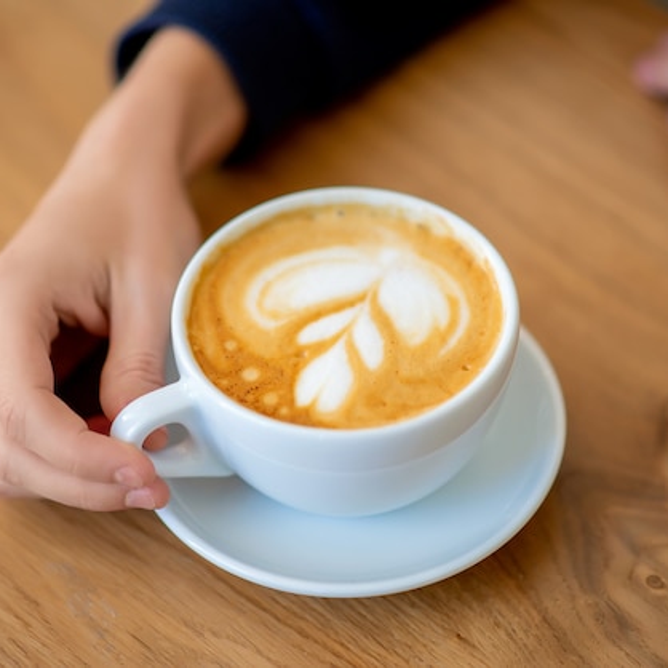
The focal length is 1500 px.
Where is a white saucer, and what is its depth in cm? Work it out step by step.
Pixel: (398, 531)
Edge pixels: (213, 563), (561, 454)
Apparent span = sqrt((561 - 213)^2 + (563 - 454)^2) = 365 px
Real span ≈ 11.5 cm
Distance = focal length * real span / apparent span = 1500 * 11.5 / 365 = 47.3 cm
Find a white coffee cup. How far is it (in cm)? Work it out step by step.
Pixel: (323, 449)
Edge pixels: (115, 437), (512, 363)
Apparent span = sqrt((512 - 115)^2 + (437 - 363)^2) = 404 px
Real span ≈ 12.1 cm
Distance = focal length * real span / apparent span = 1500 * 12.1 / 404 = 44.9 cm
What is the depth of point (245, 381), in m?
0.461
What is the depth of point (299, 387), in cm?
45.8
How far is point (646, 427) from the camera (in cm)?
51.6
